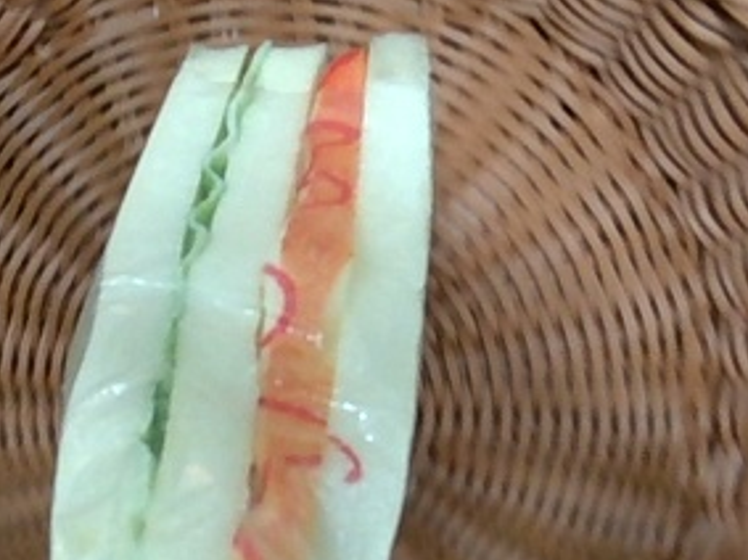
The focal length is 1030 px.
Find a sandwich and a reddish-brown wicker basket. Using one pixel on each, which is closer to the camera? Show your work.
Sandwich: at (247, 450), depth ≈ 14.5 cm
Reddish-brown wicker basket: at (656, 347), depth ≈ 25.7 cm
Compare the depths: 14.5 < 25.7
Answer: sandwich
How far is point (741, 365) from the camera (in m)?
0.250
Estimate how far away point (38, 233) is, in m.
0.271
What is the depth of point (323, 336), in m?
0.154
